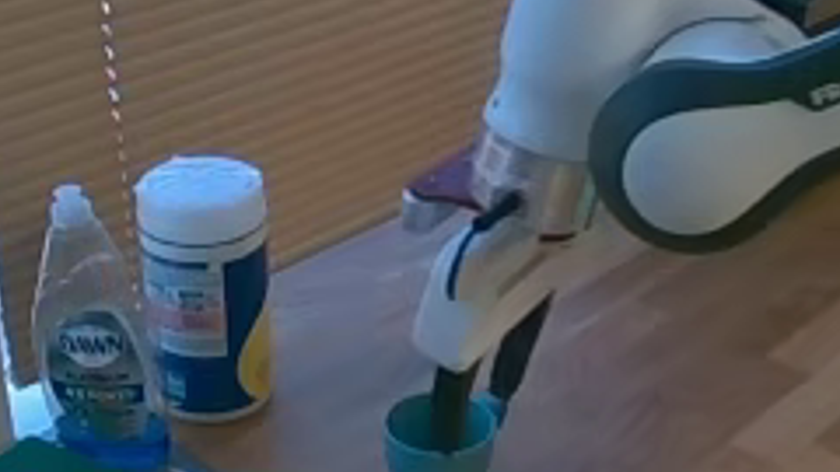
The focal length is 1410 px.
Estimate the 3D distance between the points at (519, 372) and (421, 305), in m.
0.177
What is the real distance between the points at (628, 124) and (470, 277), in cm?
14.5
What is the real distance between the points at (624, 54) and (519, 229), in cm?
12.1
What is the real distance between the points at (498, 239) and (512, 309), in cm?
6.5
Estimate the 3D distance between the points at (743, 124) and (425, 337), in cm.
23.5
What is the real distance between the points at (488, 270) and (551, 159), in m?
0.074
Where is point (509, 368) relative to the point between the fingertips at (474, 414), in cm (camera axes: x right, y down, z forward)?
2.6, -3.1, 1.8
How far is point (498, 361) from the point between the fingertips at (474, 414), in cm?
4.5
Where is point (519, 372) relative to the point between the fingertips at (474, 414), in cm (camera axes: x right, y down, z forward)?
3.3, -2.8, 1.4
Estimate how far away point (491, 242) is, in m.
0.819
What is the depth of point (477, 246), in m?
0.811
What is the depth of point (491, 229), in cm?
82.0
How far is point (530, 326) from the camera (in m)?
0.960
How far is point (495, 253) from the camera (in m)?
0.810
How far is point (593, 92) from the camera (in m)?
0.785
